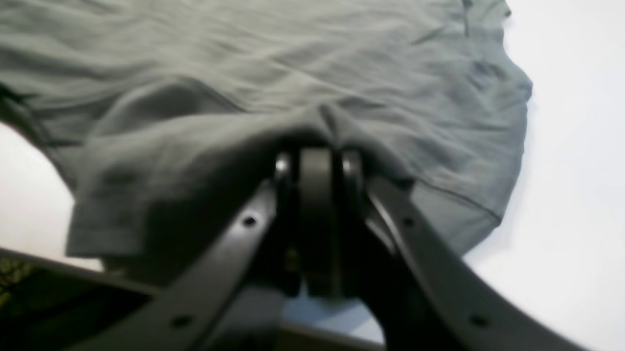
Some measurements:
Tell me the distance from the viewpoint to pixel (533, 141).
24.7 cm
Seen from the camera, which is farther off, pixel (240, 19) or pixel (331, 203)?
pixel (240, 19)
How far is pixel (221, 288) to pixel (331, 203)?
3.8 cm
